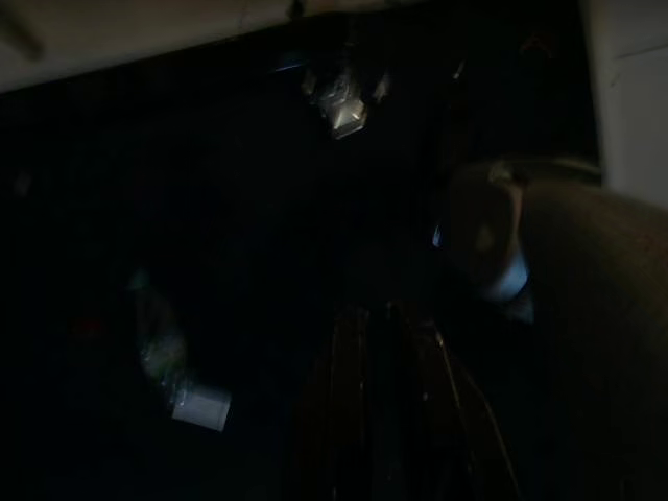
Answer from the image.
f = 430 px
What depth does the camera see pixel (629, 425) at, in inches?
4.3 inches, roughly.
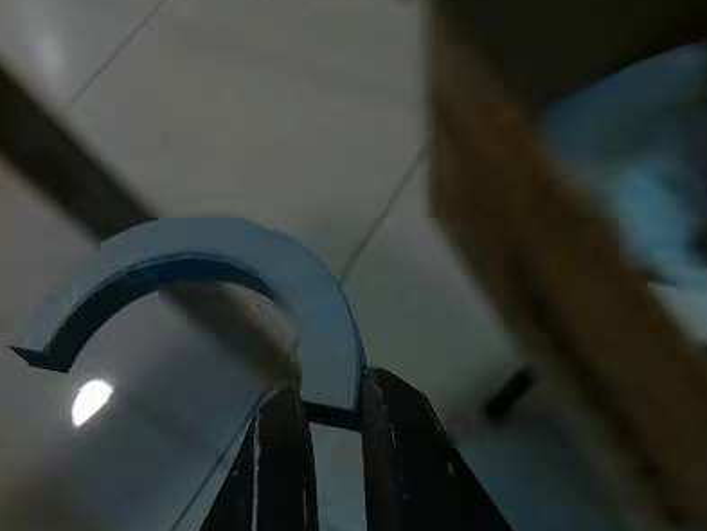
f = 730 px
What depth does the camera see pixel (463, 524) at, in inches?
3.0 inches, roughly.
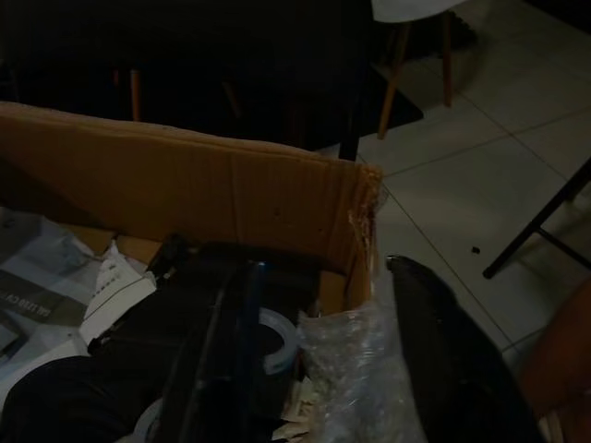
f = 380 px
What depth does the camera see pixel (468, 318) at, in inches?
3.1 inches, roughly.
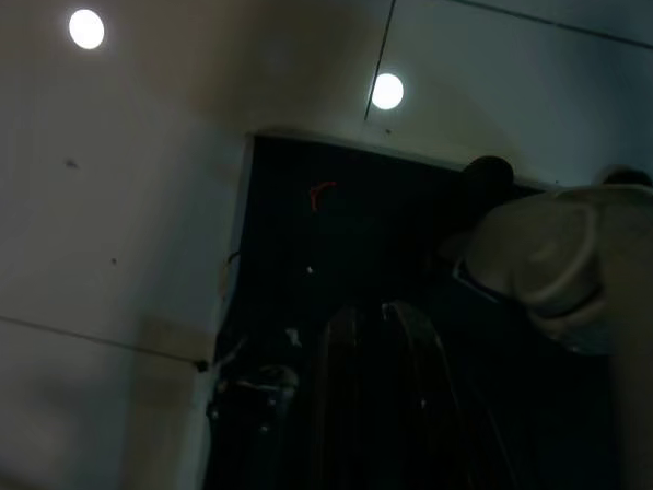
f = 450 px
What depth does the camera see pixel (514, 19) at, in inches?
22.0 inches, roughly.
